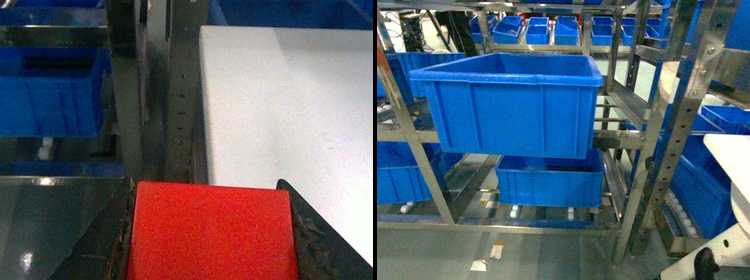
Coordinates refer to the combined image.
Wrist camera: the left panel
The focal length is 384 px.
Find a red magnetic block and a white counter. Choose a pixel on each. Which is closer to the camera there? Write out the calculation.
Red magnetic block: pixel (210, 252), depth ≈ 7.6 cm
White counter: pixel (332, 114), depth ≈ 35.7 cm
Compare the depths: 7.6 < 35.7
Closer to the camera: red magnetic block
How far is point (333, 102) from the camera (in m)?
0.37
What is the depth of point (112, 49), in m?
0.54
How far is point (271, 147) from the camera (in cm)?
33.2
